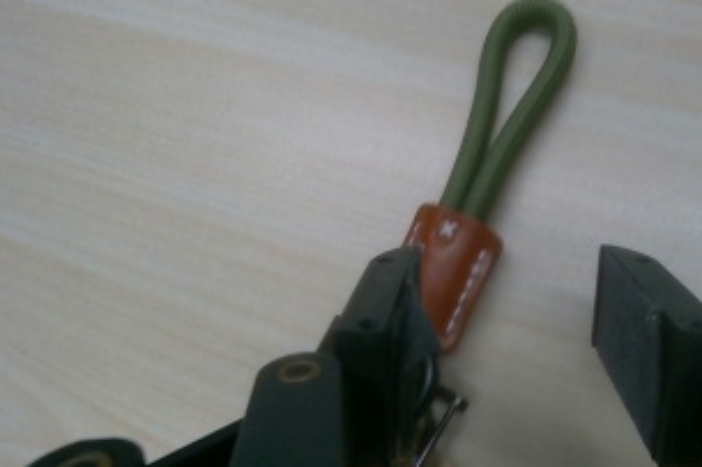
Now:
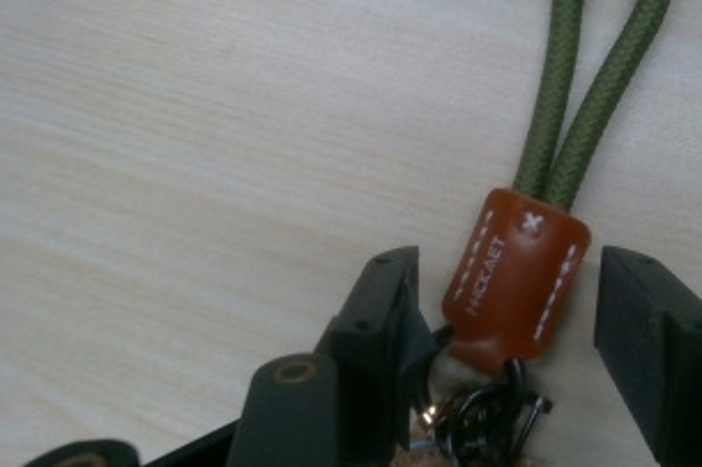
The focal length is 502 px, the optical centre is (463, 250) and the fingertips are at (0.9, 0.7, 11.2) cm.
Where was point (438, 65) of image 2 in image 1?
[390, 114]
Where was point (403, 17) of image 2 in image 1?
[366, 78]
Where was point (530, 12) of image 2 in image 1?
[463, 72]
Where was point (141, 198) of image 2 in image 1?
[141, 217]
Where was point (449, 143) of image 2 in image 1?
[393, 173]
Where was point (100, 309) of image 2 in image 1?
[87, 309]
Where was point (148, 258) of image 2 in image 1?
[136, 266]
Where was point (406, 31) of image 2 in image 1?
[366, 88]
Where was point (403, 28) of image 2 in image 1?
[365, 86]
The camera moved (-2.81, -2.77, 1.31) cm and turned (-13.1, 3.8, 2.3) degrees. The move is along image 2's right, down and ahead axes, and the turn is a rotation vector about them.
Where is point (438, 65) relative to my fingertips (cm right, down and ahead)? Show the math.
Same point in image 1: (390, 114)
Lens distortion: small
Without the rotation = (390, 114) rotated by (13.1, -3.8, -2.3) degrees = (338, -18)
Parallax in x = 338 − 438 = -100 px
Pixels from centre = 338 − 463 = -125 px
Depth = (focal length × move right − pixels from centre × move ahead) ÷ parallax = (502 × (-2.81) − (-125) × 1.31) ÷ (-100) = (-1410.62 − (-163.75)) ÷ (-100) = -1246.87 ÷ (-100) = 12.5 cm
Right of the camera = (x − centre x) × depth ÷ focal length = (438 − 463) × 12.5 ÷ 502 = -0.6 cm
Down from the camera = (y − centre y) × depth ÷ focal length = (65 − 250) × 12.5 ÷ 502 = -4.6 cm
Offset = (right, down, depth) − fingertips = (-0.6, -4.6, 12.5) − (0.9, 0.7, 11.2) = (-1.5, -5.3, 1.3) cm
Is that point where the fingertips would close? no
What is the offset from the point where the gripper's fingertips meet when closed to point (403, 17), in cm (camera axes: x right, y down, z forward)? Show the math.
Same point in image 1: (366, 78)
Lens distortion: small
Without the rotation = (366, 78) rotated by (13.1, -3.8, -2.3) degrees = (307, -63)
Parallax in x = 307 − 403 = -96 px
Pixels from centre = 307 − 463 = -156 px
Depth = (focal length × move right − pixels from centre × move ahead) ÷ parallax = (502 × (-2.81) − (-156) × 1.31) ÷ (-96) = (-1410.62 − (-204.36)) ÷ (-96) = -1206.26 ÷ (-96) = 12.6 cm
Right of the camera = (x − centre x) × depth ÷ focal length = (403 − 463) × 12.6 ÷ 502 = -1.5 cm
Down from the camera = (y − centre y) × depth ÷ focal length = (17 − 250) × 12.6 ÷ 502 = -5.8 cm
Offset = (right, down, depth) − fingertips = (-1.5, -5.8, 12.6) − (0.9, 0.7, 11.2) = (-2.4, -6.5, 1.4) cm
Is that point where the fingertips would close? no
